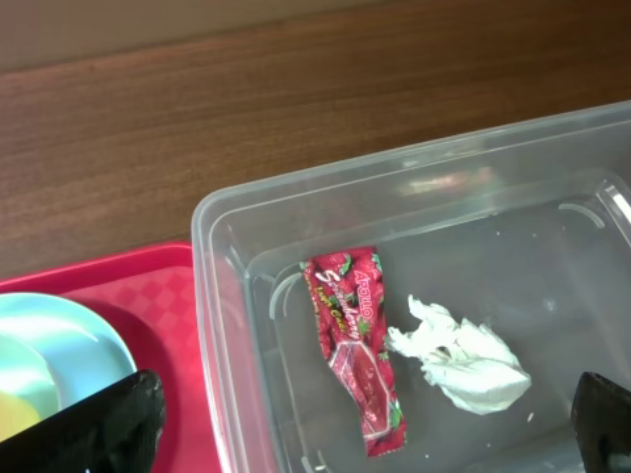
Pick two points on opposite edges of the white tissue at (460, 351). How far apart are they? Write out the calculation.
True size ≈ 5.1 cm
Opposite edges: (431, 385), (484, 324)
Apparent size = √((484 − 431)² + (385 − 324)²) = 81 px
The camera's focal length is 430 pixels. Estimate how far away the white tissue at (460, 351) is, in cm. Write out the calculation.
Distance = focal length × true size / apparent size = 430 × 5.1 / 81 = 27.1 cm
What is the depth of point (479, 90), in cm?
40.7
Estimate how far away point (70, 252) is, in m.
0.315
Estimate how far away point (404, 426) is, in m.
0.258
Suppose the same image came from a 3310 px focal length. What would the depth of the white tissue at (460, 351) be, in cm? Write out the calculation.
Distance = focal length × true size / apparent size = 3310 × 5.1 / 81 = 208.4 cm
